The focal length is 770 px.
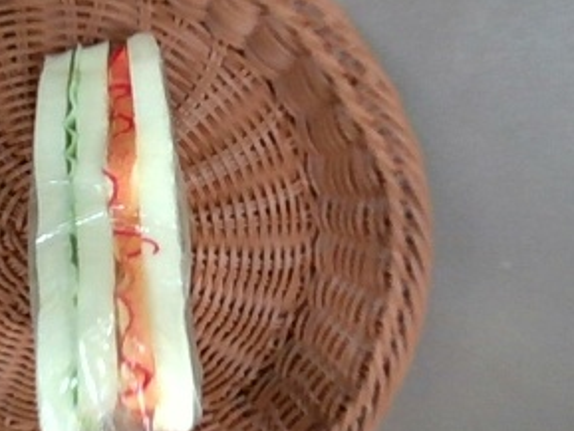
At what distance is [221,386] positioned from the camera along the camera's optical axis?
0.353m

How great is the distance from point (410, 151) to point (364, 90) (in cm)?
2.9

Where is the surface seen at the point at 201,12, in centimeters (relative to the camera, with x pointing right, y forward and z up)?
(-3.3, 29.2, 7.7)

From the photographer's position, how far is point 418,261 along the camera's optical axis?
0.990 ft

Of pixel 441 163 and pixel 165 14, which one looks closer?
pixel 165 14

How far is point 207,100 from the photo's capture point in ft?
1.008

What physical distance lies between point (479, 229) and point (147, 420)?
184 millimetres

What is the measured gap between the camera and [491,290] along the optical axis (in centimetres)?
36.8

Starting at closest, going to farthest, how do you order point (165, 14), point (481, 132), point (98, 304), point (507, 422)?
1. point (98, 304)
2. point (165, 14)
3. point (481, 132)
4. point (507, 422)

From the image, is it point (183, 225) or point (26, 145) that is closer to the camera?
point (183, 225)

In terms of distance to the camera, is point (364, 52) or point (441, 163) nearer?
point (364, 52)

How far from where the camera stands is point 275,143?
0.323 meters

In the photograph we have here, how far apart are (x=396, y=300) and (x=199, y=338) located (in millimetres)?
90

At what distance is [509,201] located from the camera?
13.98 inches

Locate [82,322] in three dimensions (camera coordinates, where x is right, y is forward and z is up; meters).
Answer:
(-0.063, 0.233, -0.033)

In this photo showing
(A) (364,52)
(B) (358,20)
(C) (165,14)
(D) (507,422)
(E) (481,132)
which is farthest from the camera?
(D) (507,422)

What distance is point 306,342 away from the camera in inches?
13.47

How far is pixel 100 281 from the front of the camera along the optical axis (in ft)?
0.773

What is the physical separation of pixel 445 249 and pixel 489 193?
31mm

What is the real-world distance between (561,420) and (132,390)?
9.47 inches

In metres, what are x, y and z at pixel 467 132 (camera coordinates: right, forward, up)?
(0.075, 0.342, 0.036)

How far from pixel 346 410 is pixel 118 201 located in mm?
139

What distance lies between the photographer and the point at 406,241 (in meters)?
0.298
